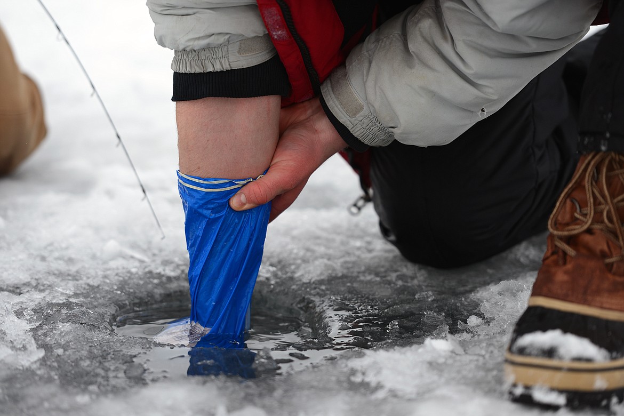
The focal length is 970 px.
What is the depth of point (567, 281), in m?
0.887
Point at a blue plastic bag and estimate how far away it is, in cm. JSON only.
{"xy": [220, 257], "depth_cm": 102.9}
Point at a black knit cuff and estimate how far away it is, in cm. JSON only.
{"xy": [233, 82], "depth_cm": 96.1}
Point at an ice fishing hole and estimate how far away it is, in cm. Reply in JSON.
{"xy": [268, 334], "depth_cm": 107.2}
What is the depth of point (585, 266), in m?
0.890
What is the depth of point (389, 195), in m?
1.238
